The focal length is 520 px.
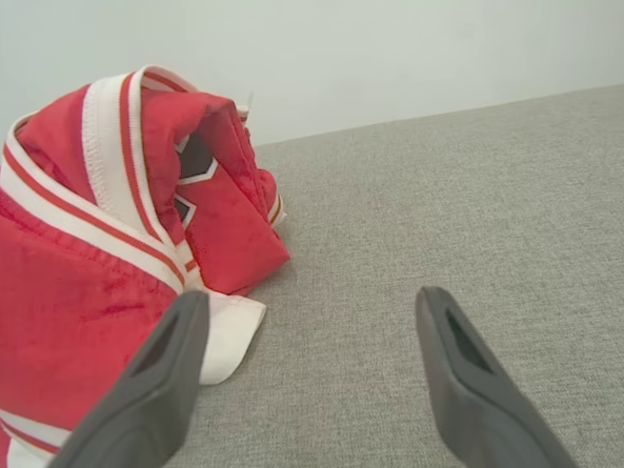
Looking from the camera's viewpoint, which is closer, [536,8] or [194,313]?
[194,313]

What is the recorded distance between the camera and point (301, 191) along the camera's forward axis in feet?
1.18

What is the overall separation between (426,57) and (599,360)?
48.2 cm

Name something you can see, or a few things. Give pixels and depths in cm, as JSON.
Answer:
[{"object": "garment", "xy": [100, 241], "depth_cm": 19.9}]

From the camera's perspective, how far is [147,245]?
209 millimetres

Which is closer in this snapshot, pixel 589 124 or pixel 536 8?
pixel 589 124

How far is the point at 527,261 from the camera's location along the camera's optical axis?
24.7 cm

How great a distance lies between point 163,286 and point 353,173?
0.20m

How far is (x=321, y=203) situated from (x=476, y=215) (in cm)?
10.0

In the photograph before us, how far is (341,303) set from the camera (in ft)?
0.82

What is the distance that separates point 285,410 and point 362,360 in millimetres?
39

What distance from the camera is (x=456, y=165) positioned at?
0.35 metres

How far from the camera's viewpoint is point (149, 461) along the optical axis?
77 mm

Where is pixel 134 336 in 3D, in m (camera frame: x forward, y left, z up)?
(0.189, 0.065, -0.038)

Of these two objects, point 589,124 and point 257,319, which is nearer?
point 257,319

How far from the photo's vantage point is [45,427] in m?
0.18

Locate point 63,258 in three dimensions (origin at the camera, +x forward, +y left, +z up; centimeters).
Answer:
(18.8, 8.9, -0.9)

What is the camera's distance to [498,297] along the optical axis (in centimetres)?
23.2
